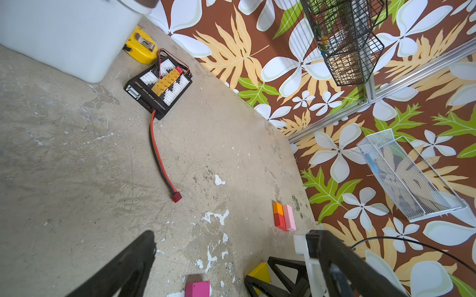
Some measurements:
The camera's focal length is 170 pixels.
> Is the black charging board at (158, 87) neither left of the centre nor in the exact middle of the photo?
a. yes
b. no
b
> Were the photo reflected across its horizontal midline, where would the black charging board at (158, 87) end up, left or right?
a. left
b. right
a
